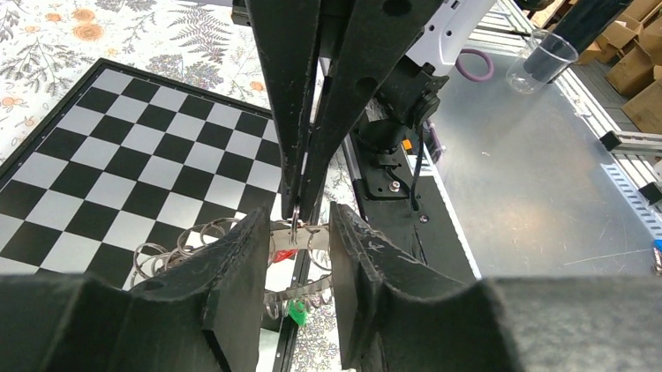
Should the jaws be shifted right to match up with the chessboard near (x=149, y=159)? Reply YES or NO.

NO.

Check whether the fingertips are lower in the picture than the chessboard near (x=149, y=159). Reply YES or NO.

YES.

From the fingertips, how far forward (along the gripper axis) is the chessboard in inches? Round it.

Roughly 7 inches.

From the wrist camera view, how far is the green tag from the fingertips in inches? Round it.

Roughly 9 inches.

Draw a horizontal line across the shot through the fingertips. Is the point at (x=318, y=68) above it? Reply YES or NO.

YES.

